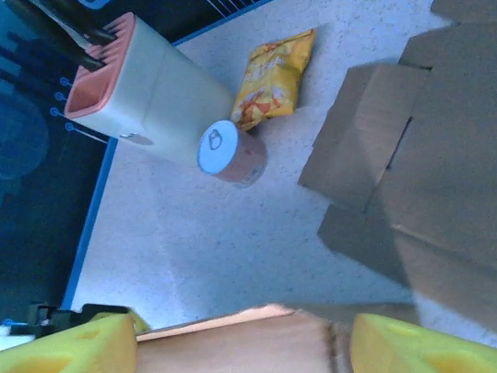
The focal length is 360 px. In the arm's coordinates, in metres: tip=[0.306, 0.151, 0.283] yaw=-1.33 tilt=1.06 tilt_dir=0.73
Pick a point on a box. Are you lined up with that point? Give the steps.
Box: pixel (236, 355)
Spot straight below the gripper: (468, 348)
Offset right in the picture: about -0.099 m
Offset up in the picture: about -0.004 m
Picture right, in the arm's axes = (cos(yaw), sin(yaw)) = (cos(-1.33), sin(-1.33)) = (0.238, -0.971)
Picture up, in the arm's axes = (-sin(yaw), cos(yaw)) = (0.971, 0.238)
Move = offset right * picture right + offset up * picture up = -0.099 * (0.238, -0.971) + (-0.004) * (0.971, 0.238) = (-0.027, 0.095) m
Goal = tip + move = (0.306, 0.151) + (-0.027, 0.095) = (0.279, 0.246) m
Length of the move = sqrt((-0.027)^2 + 0.095^2) = 0.099 m
Lined up (within 0.02 m)? 0.099 >= 0.02, so no
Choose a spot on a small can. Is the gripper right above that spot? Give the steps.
Small can: pixel (231, 153)
Spot straight below the gripper: (468, 348)
Offset right in the picture: about -0.194 m
Offset up in the picture: about 0.228 m
Picture right, in the arm's axes = (cos(yaw), sin(yaw)) = (cos(-1.33), sin(-1.33)) = (0.238, -0.971)
Picture up, in the arm's axes = (-sin(yaw), cos(yaw)) = (0.971, 0.238)
Move = offset right * picture right + offset up * picture up = -0.194 * (0.238, -0.971) + 0.228 * (0.971, 0.238) = (0.175, 0.243) m
Goal = tip + move = (0.306, 0.151) + (0.175, 0.243) = (0.481, 0.394) m
Length of the move = sqrt(0.175^2 + 0.243^2) = 0.299 m
Lined up (within 0.02 m)? 0.299 >= 0.02, so no
